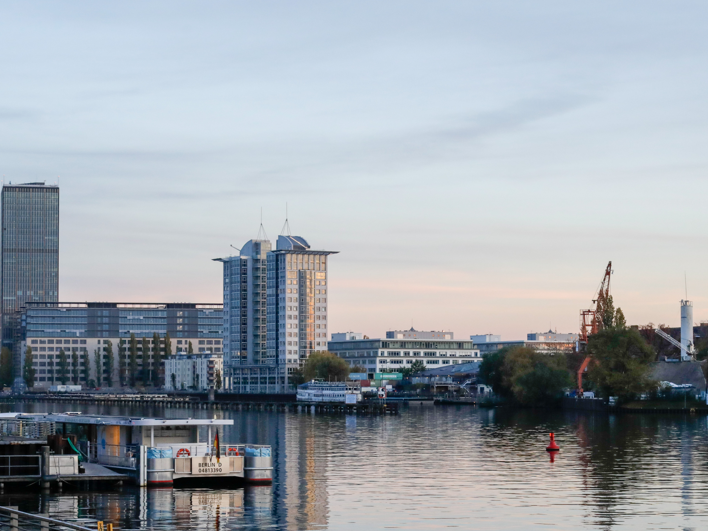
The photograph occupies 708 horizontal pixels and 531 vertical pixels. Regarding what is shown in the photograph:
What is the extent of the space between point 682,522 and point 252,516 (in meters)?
18.6

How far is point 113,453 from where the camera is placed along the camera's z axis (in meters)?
75.9

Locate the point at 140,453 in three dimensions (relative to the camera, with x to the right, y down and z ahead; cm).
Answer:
(-1167, 1029, 7041)

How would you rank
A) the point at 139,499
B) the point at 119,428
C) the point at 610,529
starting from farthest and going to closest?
1. the point at 119,428
2. the point at 139,499
3. the point at 610,529

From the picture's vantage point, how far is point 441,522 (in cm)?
5326

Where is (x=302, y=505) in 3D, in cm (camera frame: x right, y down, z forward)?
(-245, 1150, 6130)

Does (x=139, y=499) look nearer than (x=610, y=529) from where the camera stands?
No

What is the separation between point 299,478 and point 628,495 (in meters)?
22.7

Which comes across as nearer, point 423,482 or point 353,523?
point 353,523

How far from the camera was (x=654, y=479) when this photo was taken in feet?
248

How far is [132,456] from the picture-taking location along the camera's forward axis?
73418 mm

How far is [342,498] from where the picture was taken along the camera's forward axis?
64.9m

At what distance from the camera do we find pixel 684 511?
57.0 meters

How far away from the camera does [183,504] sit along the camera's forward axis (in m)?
61.8

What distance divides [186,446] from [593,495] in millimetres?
23240

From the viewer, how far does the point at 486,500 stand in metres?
63.2

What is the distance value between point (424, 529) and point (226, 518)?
9699 millimetres

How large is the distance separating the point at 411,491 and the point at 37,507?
2007 centimetres

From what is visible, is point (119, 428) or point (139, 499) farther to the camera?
point (119, 428)

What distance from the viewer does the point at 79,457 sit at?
7004 centimetres

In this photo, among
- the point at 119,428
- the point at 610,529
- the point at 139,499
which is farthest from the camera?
the point at 119,428

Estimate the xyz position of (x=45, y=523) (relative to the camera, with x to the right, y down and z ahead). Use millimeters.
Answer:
(-5603, 4682, 23349)

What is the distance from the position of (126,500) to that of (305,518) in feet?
40.3
